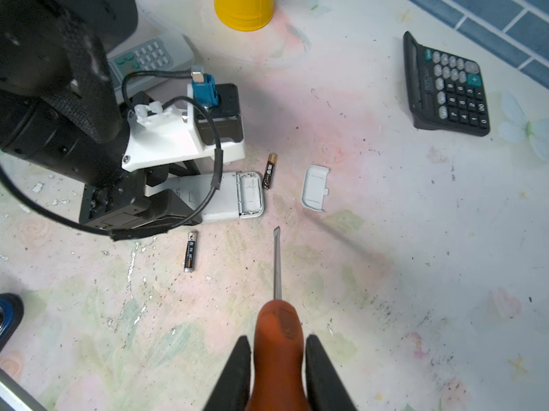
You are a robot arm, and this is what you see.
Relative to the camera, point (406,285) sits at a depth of 0.282 metres.
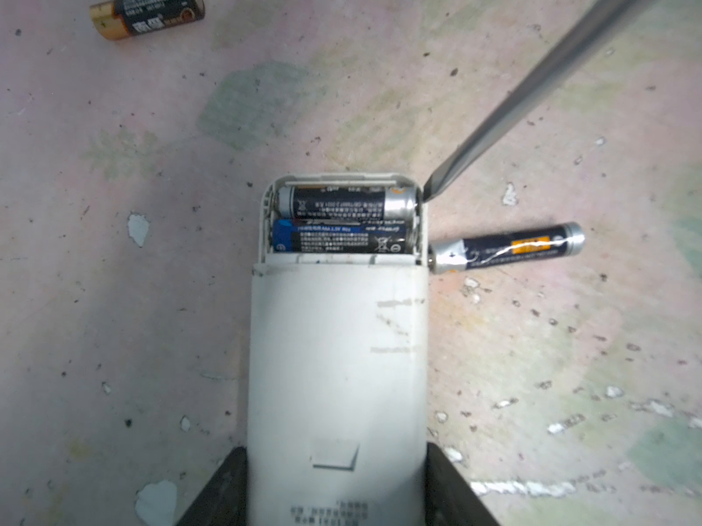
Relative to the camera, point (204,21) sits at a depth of 0.123 metres.
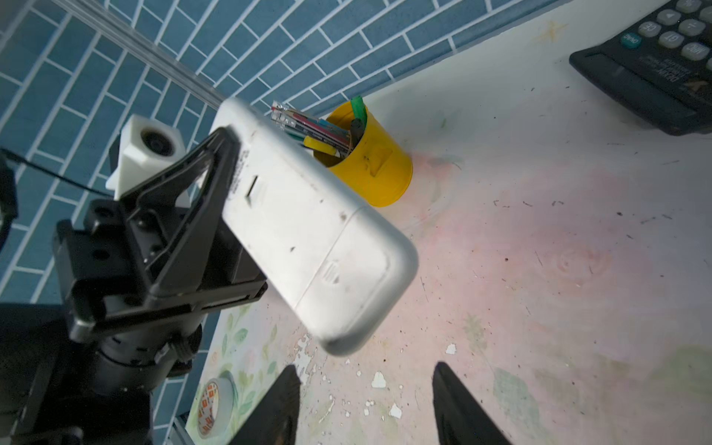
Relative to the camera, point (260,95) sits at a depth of 0.639 metres.
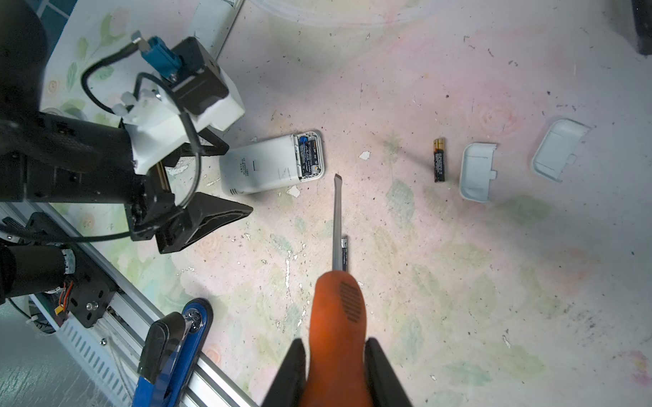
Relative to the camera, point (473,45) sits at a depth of 0.268 metres.
